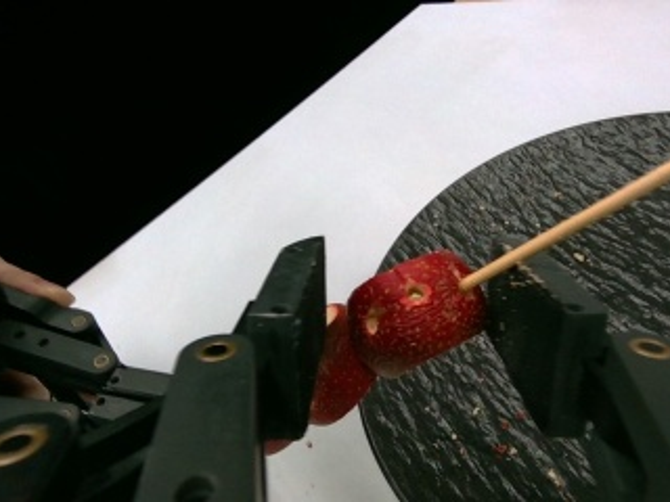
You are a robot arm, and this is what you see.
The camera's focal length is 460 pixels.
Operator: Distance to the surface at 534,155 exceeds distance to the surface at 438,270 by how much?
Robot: 13.0 cm
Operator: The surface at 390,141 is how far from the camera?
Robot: 35.6 cm
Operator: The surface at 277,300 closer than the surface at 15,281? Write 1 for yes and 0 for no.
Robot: 1
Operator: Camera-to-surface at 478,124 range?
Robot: 31.1 cm
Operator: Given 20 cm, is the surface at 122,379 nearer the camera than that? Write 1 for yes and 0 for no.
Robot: 1
